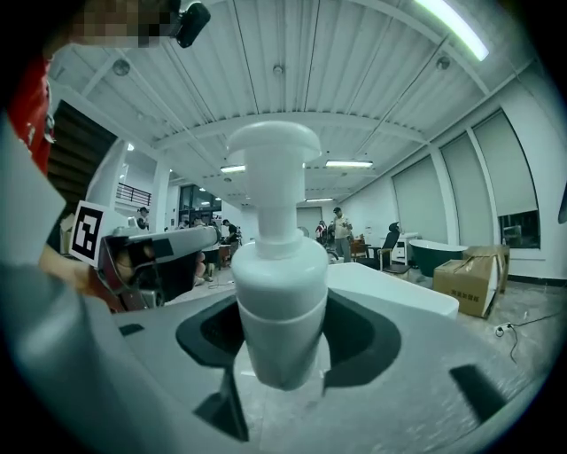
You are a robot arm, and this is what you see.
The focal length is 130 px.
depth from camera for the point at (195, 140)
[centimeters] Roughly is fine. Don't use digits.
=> one hundred ninety-one centimetres
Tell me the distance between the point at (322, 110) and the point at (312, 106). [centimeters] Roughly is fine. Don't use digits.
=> eighteen centimetres
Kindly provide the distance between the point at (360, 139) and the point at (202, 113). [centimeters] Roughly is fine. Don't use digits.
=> three hundred six centimetres
